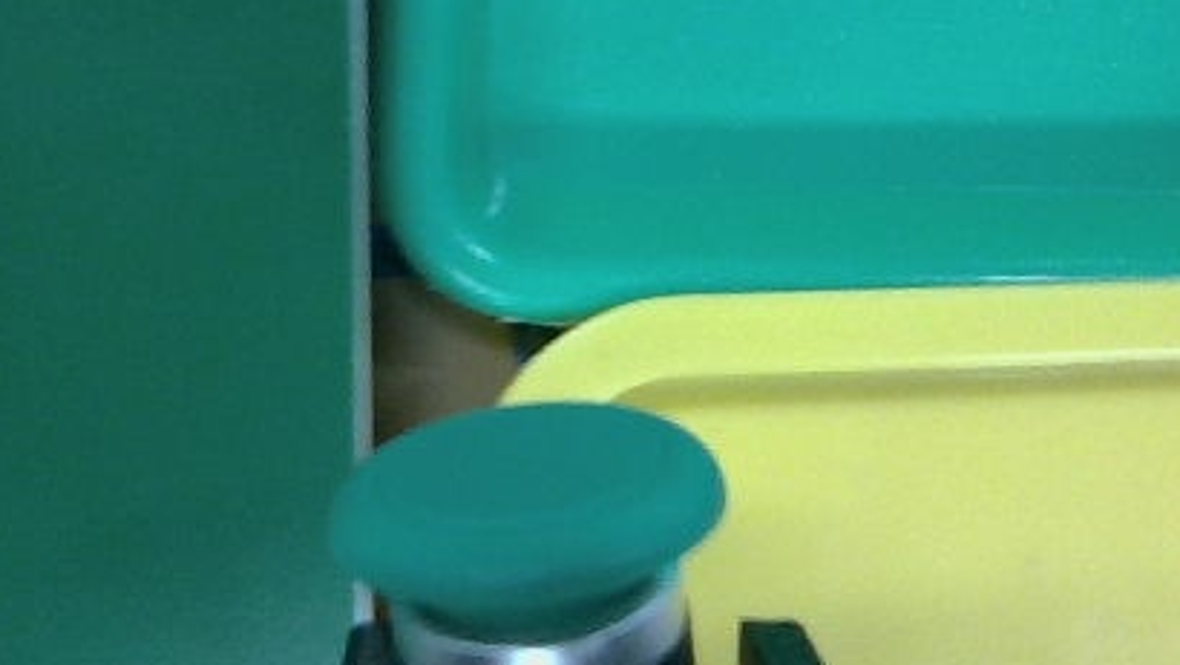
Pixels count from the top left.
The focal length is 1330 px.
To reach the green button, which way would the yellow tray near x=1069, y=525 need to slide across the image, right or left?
left
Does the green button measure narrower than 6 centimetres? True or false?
true
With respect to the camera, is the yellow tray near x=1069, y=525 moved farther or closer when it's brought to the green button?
closer
